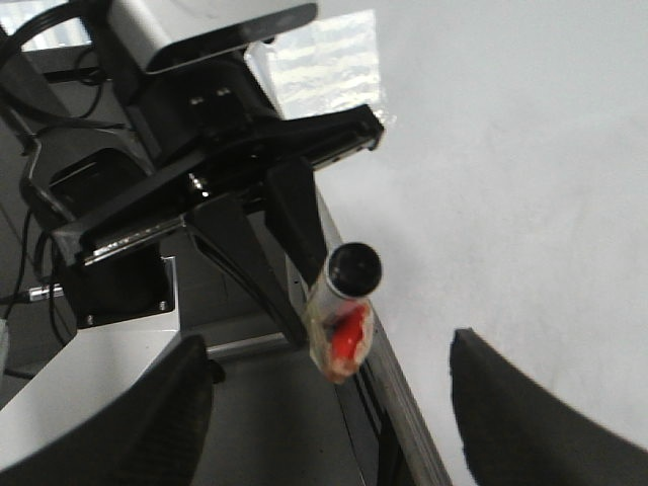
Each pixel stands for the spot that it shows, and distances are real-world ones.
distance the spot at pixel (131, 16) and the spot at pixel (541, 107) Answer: 10.0 inches
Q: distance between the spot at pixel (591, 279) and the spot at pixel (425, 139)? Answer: 7.2 inches
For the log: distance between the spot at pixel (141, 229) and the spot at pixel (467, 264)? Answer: 7.7 inches
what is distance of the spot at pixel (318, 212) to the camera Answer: 8.4 inches
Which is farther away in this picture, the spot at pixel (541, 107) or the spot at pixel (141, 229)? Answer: The spot at pixel (541, 107)
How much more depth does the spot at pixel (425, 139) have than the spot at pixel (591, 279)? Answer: 5.7 inches
